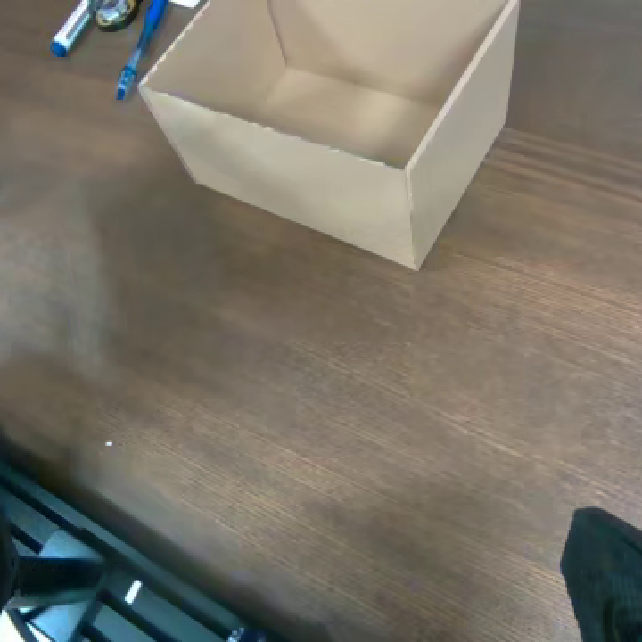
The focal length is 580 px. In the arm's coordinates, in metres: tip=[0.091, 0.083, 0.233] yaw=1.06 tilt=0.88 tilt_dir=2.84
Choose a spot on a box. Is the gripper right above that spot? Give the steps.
Box: at (325, 100)
Going straight down, the gripper lands at: (404, 563)
Error right in the image: about -0.037 m
Error up in the image: about 0.340 m
Image right, in the arm's axes = (cos(yaw), sin(yaw)) = (cos(1.06), sin(1.06)) = (0.489, 0.872)
Image up, in the arm's axes = (-sin(yaw), cos(yaw)) = (-0.872, 0.489)
Move = error right * image right + error up * image up = -0.037 * (0.489, 0.872) + 0.340 * (-0.872, 0.489) = (-0.315, 0.134) m
Goal = tip + move = (0.091, 0.083) + (-0.315, 0.134) = (-0.224, 0.217) m
Distance to move = sqrt((-0.315)^2 + 0.134^2) = 0.342 m
Lined up (within 0.02 m)? 0.342 >= 0.02, so no
